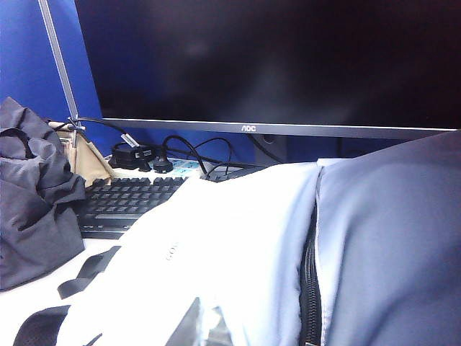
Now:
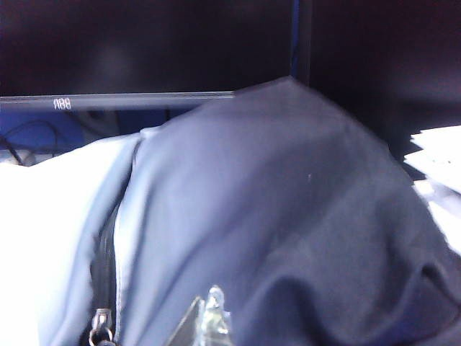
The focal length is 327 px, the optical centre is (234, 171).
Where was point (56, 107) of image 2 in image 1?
[242, 131]
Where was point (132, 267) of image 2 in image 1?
[334, 308]
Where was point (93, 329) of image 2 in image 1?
out of view
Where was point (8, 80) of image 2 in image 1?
[206, 107]
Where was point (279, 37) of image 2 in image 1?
out of view
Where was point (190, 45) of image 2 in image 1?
[376, 75]
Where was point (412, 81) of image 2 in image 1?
out of view
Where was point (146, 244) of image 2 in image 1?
[346, 288]
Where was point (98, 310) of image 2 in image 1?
[306, 343]
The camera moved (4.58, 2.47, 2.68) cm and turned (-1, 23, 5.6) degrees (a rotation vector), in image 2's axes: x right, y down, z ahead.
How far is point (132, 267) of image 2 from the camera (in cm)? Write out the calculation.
Match in image 1: (334, 308)
Lens distortion: small
Corrected for the turn = (334, 308) rotated by (1, -23, -5.6) degrees = (212, 292)
Disparity in x = 212 - 132 = 80 px
Pixels from centre = 212 - 234 = -22 px
Depth = (focal length · move right - pixels from centre · move ahead) / disparity = (327 · 4.58 - (-22) · 2.68) / 80 = (1497.66 - (-58.96)) / 80 = 1556.62 / 80 = 19.5 cm
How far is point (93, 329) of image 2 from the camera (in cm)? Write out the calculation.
Match in image 1: out of view, so can't triangulate
Depth by eye ≈ 17.4 cm
